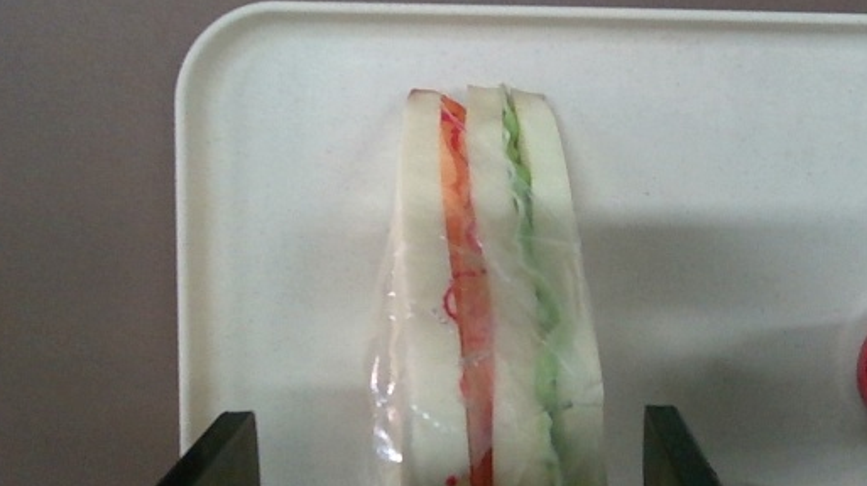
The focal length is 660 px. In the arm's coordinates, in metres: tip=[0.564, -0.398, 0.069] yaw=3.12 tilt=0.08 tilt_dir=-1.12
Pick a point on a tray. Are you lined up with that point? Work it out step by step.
Tray: at (761, 171)
Spot straight below the gripper: (446, 388)
Offset right in the picture ≈ 0.100 m
Offset up in the picture ≈ 0.048 m
Picture right, in the arm's axes = (cos(yaw), sin(yaw)) = (cos(3.12), sin(3.12)) = (-1.000, 0.022)
Picture up, in the arm's axes = (-sin(yaw), cos(yaw)) = (-0.022, -1.000)
Move = offset right × picture right + offset up × picture up = 0.100 × (-1.000, 0.022) + 0.048 × (-0.022, -1.000) = (-0.101, -0.046) m
Goal = tip + move = (0.564, -0.398) + (-0.101, -0.046) = (0.463, -0.444) m
Length of the move = √((-0.101)² + (-0.046)²) = 0.111 m
Lined up (within 0.02 m)? 0.111 ≥ 0.02, so no
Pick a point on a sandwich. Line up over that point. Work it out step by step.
Sandwich: at (482, 340)
Spot straight below the gripper: (446, 388)
Offset right in the picture ≈ 0.010 m
Offset up in the picture ≈ 0.015 m
Picture right, in the arm's axes = (cos(yaw), sin(yaw)) = (cos(3.12), sin(3.12)) = (-1.000, 0.022)
Picture up, in the arm's axes = (-sin(yaw), cos(yaw)) = (-0.022, -1.000)
Move = offset right × picture right + offset up × picture up = 0.010 × (-1.000, 0.022) + 0.015 × (-0.022, -1.000) = (-0.010, -0.015) m
Goal = tip + move = (0.564, -0.398) + (-0.010, -0.015) = (0.554, -0.413) m
Length of the move = √((-0.010)² + (-0.015)²) = 0.018 m
Already lined up (within 0.02 m)? 0.018 < 0.02, so yes
